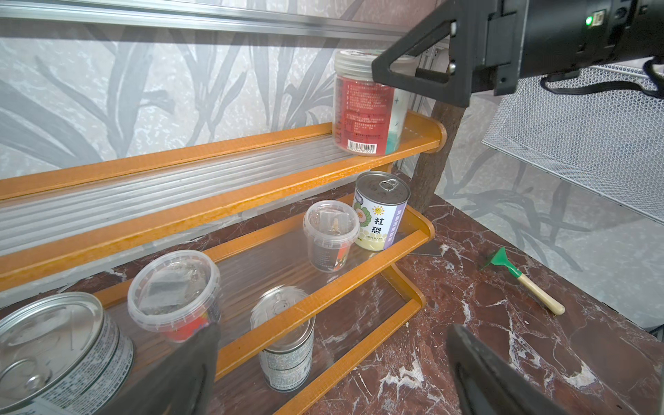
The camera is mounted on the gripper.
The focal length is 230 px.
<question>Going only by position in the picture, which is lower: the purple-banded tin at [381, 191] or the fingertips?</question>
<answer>the fingertips</answer>
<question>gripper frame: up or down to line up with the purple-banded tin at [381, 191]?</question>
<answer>down</answer>
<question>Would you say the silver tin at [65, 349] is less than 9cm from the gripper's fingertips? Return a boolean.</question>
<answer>false</answer>
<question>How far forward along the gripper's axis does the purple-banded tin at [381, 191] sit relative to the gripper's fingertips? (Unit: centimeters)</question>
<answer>22.9cm</answer>
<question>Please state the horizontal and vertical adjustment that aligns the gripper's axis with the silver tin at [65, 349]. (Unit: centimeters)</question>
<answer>left 18.8cm / down 7.1cm</answer>
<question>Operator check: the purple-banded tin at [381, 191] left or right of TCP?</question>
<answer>right</answer>
